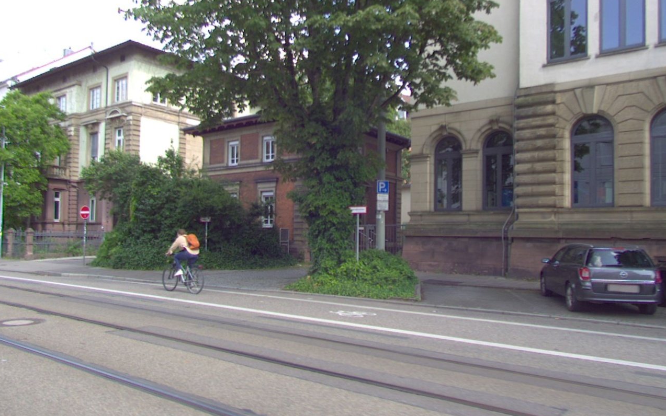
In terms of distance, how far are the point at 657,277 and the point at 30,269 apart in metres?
24.4

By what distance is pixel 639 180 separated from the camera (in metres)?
16.3

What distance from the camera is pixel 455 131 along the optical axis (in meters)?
20.6

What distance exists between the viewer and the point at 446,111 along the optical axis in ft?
68.5

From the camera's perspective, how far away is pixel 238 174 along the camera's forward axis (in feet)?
90.7

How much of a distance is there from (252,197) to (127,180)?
643 centimetres

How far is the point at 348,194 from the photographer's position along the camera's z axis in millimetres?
15048

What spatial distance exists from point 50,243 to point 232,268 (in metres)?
15.8

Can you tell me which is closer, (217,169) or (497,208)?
(497,208)

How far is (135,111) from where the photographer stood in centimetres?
3269

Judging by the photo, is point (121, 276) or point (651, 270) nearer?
point (651, 270)

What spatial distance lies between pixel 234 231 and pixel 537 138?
13.0m

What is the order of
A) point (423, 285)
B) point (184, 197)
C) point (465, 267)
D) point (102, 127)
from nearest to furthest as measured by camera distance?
point (423, 285) → point (465, 267) → point (184, 197) → point (102, 127)

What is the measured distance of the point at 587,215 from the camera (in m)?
17.0

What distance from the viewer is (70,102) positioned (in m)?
37.2

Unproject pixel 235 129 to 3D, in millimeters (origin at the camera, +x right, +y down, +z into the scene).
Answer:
(-5284, -4099, 28050)

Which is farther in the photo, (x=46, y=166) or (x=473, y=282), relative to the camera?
(x=46, y=166)

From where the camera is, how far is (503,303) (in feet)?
43.9

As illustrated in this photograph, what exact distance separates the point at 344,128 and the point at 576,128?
800 centimetres

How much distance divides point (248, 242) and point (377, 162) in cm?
865

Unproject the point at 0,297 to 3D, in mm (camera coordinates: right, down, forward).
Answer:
(-7589, 1981, 11614)

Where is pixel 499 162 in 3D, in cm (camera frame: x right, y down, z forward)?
(773, -204, 2460)

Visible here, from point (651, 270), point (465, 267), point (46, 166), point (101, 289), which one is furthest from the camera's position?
point (46, 166)
